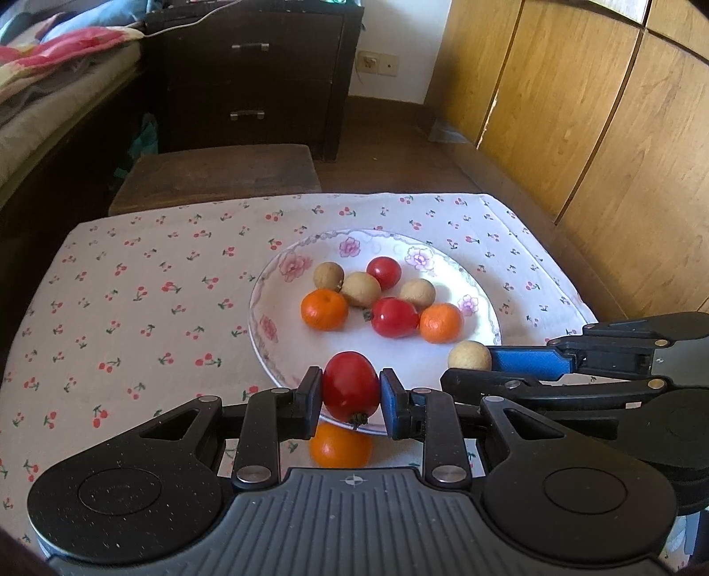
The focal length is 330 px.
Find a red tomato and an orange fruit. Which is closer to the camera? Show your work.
Red tomato: pixel (385, 269), depth ≈ 26.5 cm
Orange fruit: pixel (323, 309), depth ≈ 23.0 cm
Compare the depths: 23.0 < 26.5
Closer to the camera: orange fruit
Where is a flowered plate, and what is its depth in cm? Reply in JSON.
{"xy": [286, 347], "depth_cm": 22.1}
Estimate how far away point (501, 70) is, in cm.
75.8
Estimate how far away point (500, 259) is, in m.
0.342
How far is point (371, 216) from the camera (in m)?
0.363
